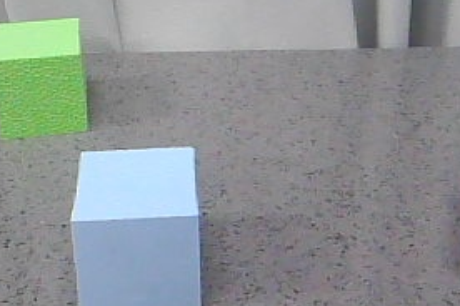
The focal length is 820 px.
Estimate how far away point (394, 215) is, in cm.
47.3
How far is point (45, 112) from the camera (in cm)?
55.3
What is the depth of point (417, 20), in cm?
69.3
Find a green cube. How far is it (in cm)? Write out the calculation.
Location: (34, 57)
Endpoints: (31, 22), (42, 133)
Apparent size = √((42 - 31)² + (133 - 22)²) = 112 px
Real size ≈ 7.9 cm
Distance from the camera = focal length × real size / apparent size = 820 × 7.9 / 112 = 57.8 cm
